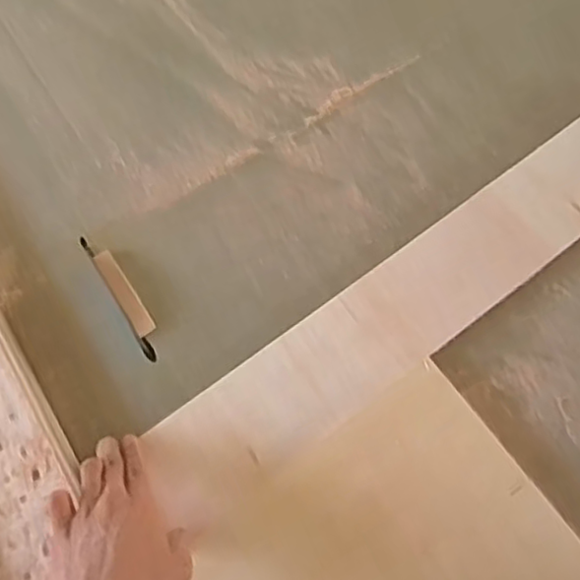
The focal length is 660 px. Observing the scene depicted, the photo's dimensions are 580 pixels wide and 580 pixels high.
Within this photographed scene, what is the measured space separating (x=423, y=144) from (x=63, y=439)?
46.8 centimetres

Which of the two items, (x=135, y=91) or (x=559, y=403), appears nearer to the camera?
(x=559, y=403)

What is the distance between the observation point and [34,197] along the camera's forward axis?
711 millimetres

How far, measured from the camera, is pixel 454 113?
2.376ft

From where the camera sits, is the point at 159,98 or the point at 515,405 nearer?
the point at 515,405

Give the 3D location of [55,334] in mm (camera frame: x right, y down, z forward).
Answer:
(-230, 40, 661)

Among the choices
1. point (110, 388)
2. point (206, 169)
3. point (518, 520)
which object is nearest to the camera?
point (518, 520)

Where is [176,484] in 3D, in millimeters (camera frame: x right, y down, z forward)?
(-98, 165, 605)

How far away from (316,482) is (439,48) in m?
0.500

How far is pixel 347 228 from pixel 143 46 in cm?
34.2

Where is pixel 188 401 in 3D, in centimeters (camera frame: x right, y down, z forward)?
(-9.3, 9.8, 62.6)

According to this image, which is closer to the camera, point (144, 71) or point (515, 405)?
point (515, 405)

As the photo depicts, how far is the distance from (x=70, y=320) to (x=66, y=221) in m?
0.110

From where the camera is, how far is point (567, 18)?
2.448 feet

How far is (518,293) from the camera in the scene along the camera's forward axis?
0.658 m

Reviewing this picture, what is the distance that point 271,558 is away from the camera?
1.941ft

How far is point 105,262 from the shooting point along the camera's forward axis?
680mm

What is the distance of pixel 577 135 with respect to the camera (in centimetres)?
69.8

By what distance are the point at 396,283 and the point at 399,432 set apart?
0.141 metres

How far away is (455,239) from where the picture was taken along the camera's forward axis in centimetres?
67.0

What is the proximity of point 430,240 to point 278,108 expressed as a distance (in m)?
0.234

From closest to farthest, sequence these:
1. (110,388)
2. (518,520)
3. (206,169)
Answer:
(518,520), (110,388), (206,169)

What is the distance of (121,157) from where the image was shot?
722 millimetres
